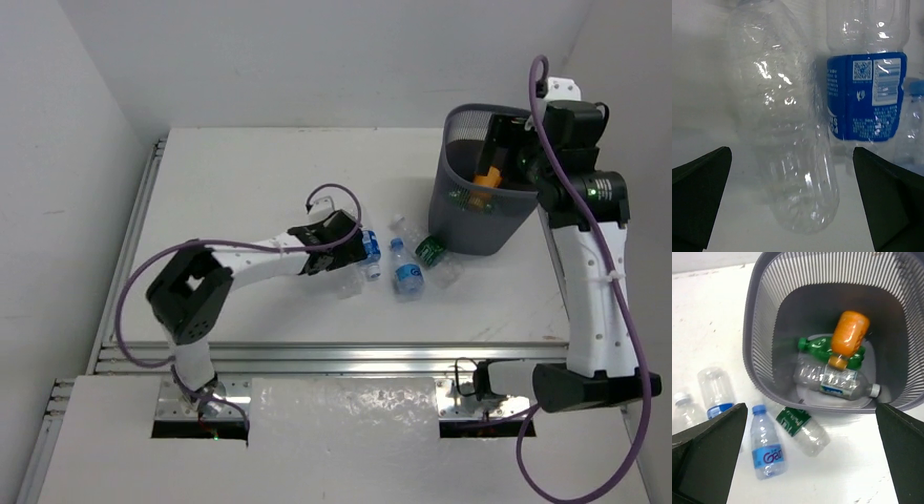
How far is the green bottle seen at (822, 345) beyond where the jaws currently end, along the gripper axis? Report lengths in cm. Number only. 30.3
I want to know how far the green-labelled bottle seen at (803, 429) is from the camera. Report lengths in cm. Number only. 47.3
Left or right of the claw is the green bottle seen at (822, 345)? right
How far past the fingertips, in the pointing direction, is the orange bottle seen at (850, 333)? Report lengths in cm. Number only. 27.2
